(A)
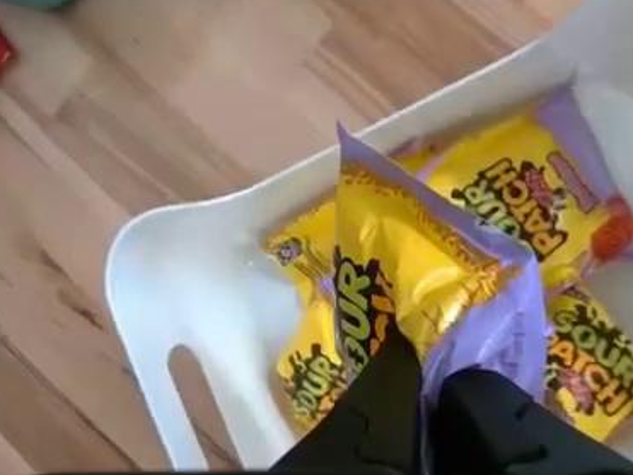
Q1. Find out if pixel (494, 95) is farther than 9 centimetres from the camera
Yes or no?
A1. Yes

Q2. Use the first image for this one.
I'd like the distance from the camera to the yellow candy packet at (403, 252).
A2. The yellow candy packet at (403, 252) sits about 10.1 centimetres away.

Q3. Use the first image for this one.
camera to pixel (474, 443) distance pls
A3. Approximately 6.4 centimetres.

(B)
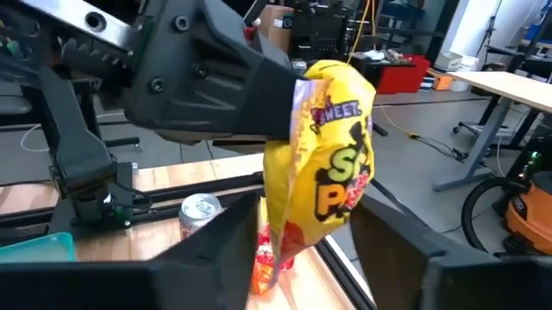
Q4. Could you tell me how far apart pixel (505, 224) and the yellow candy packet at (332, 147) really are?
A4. Estimated: 246.9 centimetres.

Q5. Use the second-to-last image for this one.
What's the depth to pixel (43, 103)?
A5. Maybe 28.9 centimetres.

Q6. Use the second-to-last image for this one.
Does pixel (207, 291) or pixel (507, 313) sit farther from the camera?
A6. Pixel (207, 291) sits farther back.

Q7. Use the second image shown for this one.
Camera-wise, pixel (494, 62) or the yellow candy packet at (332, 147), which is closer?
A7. The nearer one is the yellow candy packet at (332, 147).

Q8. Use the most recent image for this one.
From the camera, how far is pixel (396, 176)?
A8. Estimated at 240.1 centimetres.

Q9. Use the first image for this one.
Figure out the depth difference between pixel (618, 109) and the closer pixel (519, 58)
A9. by 3.7 centimetres

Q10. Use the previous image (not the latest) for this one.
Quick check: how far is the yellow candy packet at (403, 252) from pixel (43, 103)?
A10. Close to 24.9 centimetres.

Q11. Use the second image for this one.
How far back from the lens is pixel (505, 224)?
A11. I'd estimate 193.7 centimetres.

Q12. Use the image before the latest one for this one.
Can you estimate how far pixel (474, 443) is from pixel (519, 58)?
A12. That's roughly 13.6 centimetres.

